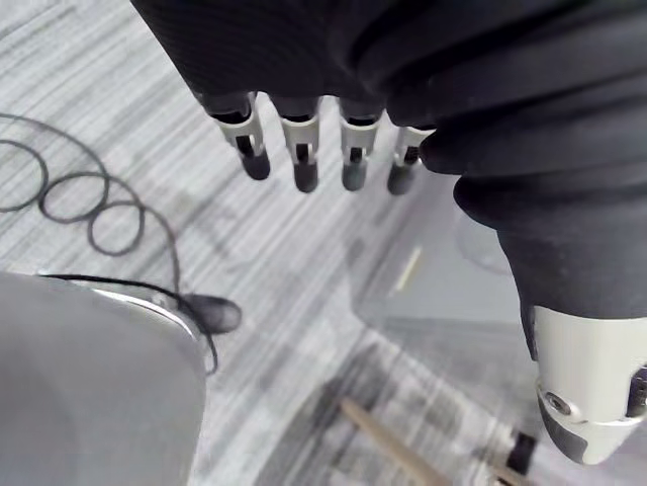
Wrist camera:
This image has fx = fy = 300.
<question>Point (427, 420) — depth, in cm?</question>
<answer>68.3</answer>
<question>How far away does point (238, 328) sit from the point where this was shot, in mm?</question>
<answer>588</answer>
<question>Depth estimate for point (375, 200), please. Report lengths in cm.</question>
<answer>73.4</answer>
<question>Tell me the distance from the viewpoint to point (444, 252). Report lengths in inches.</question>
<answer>19.2</answer>
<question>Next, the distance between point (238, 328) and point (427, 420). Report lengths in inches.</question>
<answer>18.3</answer>
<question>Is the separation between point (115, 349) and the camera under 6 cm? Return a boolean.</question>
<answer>false</answer>
